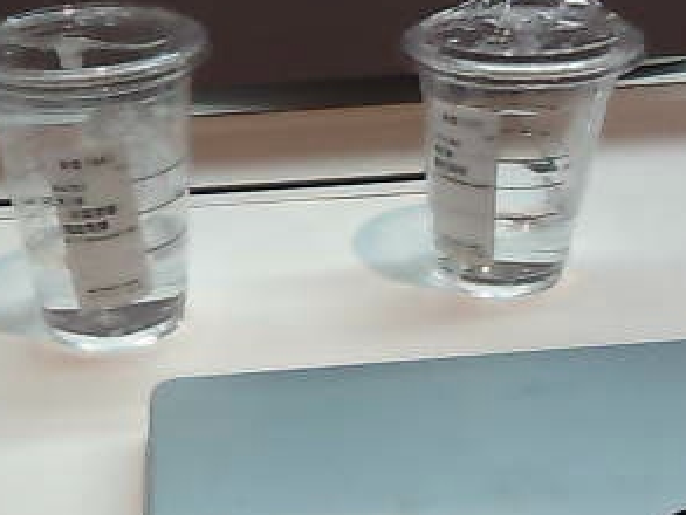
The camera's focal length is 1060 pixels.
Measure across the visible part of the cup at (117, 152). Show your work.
Physical size ≈ 14.1 cm
Edge pixels: (69, 4), (174, 327)
Apparent size = sqrt((174 - 69)^2 + (327 - 4)^2) = 340 px
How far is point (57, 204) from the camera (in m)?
0.412
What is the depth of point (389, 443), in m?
0.350
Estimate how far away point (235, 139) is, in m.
0.669
